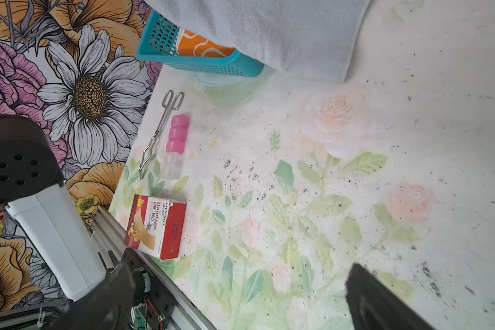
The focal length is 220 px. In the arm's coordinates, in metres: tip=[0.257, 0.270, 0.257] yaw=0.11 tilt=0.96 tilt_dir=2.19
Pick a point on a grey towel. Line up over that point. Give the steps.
Grey towel: pixel (276, 1)
Going straight down, the gripper lands at: (344, 245)
Error right in the image ~ -0.031 m
Error up in the image ~ 0.322 m
Image right, in the arm's axes = (cos(yaw), sin(yaw)) = (cos(0.11), sin(0.11)) = (0.994, 0.110)
Image up, in the arm's axes = (-sin(yaw), cos(yaw)) = (-0.110, 0.994)
Move = error right * image right + error up * image up = -0.031 * (0.994, 0.110) + 0.322 * (-0.110, 0.994) = (-0.066, 0.317) m
New position = tip + move = (0.257, 0.270) + (-0.066, 0.317) = (0.191, 0.587) m
Distance to move = sqrt((-0.066)**2 + 0.317**2) = 0.324 m
Lined up to begin with (within 0.02 m)? 0.324 >= 0.02, so no
